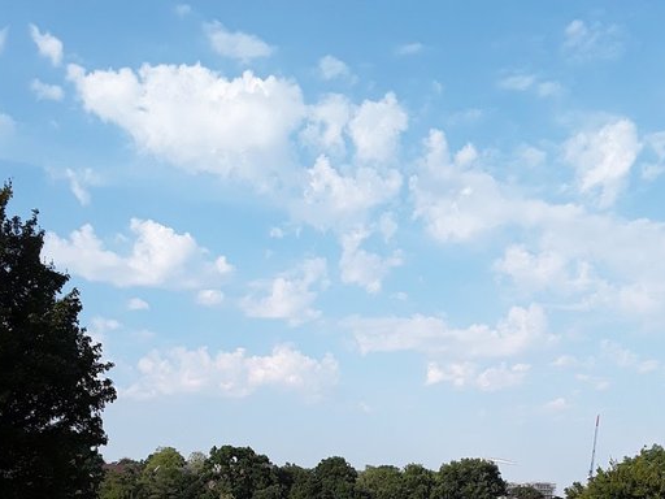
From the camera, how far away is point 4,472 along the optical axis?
25769 millimetres

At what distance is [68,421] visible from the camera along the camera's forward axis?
2883 cm

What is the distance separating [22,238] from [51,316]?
3810 millimetres

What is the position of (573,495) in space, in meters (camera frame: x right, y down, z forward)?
(21.44, 21.90, 78.86)

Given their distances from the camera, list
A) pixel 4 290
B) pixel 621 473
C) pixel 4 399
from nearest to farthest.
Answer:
pixel 4 399 → pixel 4 290 → pixel 621 473

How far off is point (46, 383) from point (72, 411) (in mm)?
4228

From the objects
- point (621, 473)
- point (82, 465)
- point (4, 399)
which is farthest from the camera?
point (621, 473)

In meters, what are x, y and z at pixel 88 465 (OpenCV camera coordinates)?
(-9.95, 8.83, 35.87)

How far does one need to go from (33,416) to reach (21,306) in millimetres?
3437

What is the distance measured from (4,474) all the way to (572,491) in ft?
210

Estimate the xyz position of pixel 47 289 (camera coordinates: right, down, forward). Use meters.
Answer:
(-9.32, 1.30, 28.68)

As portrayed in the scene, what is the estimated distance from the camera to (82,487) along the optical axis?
30.0 meters

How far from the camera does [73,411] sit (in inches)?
1139

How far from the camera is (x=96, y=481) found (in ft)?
103

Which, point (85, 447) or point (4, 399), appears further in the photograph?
point (85, 447)

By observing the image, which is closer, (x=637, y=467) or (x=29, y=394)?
(x=29, y=394)

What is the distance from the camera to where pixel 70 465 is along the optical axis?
2776 centimetres

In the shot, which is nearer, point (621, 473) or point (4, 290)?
point (4, 290)

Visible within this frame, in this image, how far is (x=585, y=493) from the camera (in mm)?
72783

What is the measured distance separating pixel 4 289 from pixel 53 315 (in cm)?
189

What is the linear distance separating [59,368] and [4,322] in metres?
2.01

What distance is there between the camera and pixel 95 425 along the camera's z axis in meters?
30.2

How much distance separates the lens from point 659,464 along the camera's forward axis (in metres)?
79.7
